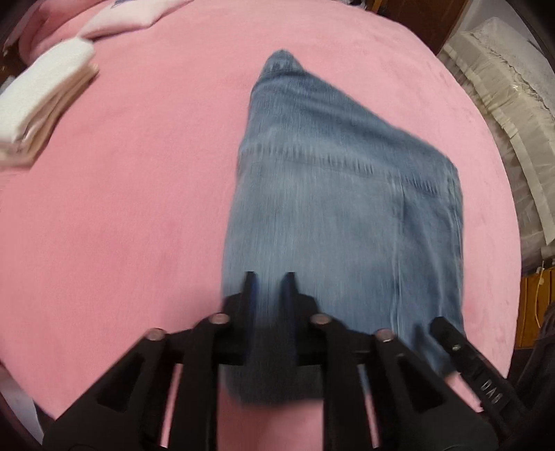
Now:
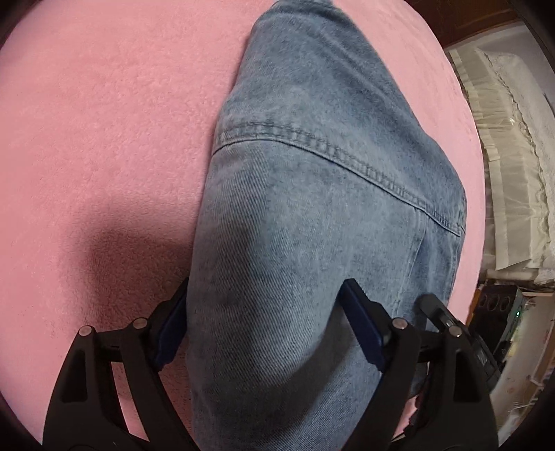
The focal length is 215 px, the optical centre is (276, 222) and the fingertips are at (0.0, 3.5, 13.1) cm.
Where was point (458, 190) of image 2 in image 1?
[441, 161]
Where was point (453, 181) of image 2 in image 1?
[433, 155]
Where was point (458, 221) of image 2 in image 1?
[449, 187]
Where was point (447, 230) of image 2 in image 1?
[436, 195]
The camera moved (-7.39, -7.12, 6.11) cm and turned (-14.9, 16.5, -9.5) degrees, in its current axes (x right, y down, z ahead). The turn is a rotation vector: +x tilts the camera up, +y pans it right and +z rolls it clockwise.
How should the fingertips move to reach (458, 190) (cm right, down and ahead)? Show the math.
Match in image 1: (441, 161)
Lens distortion: too large to triangulate
Estimated depth ≈ 19.5 cm
Right of the camera ≈ 22.9 cm
Down from the camera ≈ -4.0 cm
Offset = (right, down, depth) − fingertips = (22.9, -4.0, 19.5) − (0.0, 3.5, 13.1) = (22.9, -7.5, 6.4) cm
Between the fingers? no
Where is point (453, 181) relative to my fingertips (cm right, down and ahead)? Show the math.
Match in image 1: (433, 155)
Lens distortion: too large to triangulate
Estimated depth ≈ 19.1 cm
Right of the camera ≈ 21.6 cm
Down from the camera ≈ -5.0 cm
Offset = (right, down, depth) − fingertips = (21.6, -5.0, 19.1) − (0.0, 3.5, 13.1) = (21.6, -8.5, 6.0) cm
Between the fingers? no
